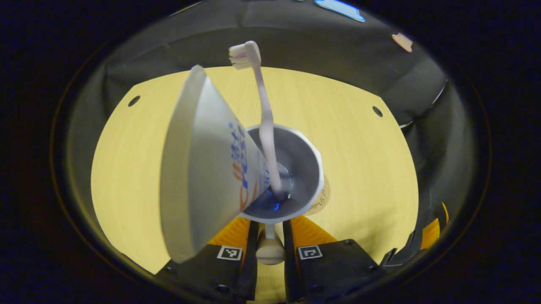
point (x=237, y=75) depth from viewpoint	34.2 centimetres.
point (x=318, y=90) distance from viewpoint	36.6 centimetres.
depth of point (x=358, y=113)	35.5 centimetres.
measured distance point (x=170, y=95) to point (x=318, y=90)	45.9 centimetres.
